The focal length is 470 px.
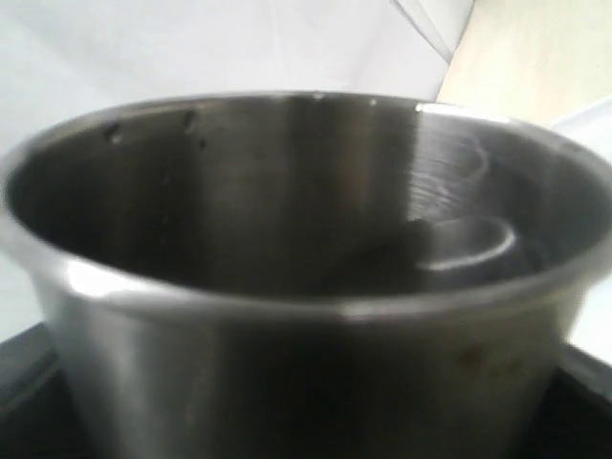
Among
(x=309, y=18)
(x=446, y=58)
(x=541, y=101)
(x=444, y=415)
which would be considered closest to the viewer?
(x=444, y=415)

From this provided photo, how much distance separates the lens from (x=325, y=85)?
1.941 ft

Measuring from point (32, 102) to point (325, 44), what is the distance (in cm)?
35.9

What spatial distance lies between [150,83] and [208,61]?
7.4 centimetres

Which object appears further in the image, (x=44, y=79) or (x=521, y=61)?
(x=521, y=61)

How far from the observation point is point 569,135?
404mm

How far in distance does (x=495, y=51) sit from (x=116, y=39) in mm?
493

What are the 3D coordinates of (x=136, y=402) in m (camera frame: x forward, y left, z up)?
(0.061, 0.021, -0.025)

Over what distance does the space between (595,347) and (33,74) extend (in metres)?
0.45

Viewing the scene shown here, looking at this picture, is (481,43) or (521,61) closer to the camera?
(521,61)

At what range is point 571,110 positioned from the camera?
43.6 cm

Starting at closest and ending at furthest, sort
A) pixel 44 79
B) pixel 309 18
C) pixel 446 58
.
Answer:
pixel 44 79
pixel 309 18
pixel 446 58

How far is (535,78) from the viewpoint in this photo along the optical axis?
1.719ft

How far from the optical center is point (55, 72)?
0.40 m

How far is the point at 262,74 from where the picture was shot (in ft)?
1.76

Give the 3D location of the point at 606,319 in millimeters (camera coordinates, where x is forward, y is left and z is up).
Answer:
(277, -176, -65)

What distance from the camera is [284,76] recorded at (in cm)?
55.6

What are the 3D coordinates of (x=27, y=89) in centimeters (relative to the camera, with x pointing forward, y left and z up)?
(38.3, 22.3, 9.6)

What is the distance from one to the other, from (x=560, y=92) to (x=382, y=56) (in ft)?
0.88

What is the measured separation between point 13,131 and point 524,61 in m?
0.54

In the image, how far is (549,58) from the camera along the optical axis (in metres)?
0.53

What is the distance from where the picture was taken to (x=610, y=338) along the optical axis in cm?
26.8

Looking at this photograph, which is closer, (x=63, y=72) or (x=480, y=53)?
(x=63, y=72)
